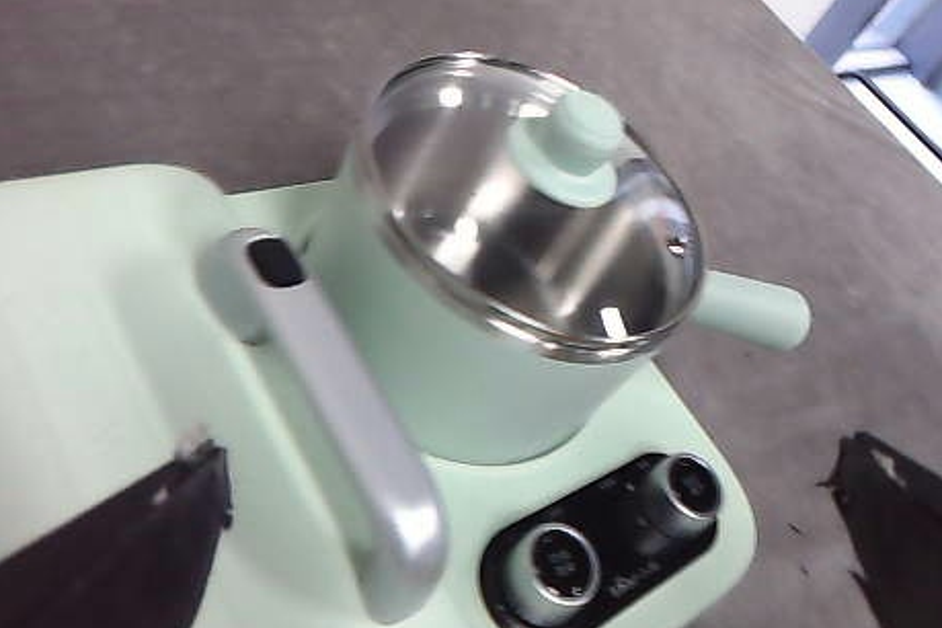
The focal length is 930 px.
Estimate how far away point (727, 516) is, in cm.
43.3
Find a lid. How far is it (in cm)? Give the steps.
Position in the image: (530, 206)
Endpoints: (368, 116), (696, 293)
Size in the image = √((696 − 368)² + (293 − 116)²) = 373 px
True size ≈ 15.0 cm
Depth = focal length × true size ÷ size in the image = 930 × 15.0 ÷ 373 = 37.4 cm
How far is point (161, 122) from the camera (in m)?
0.511
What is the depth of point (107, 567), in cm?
9.4
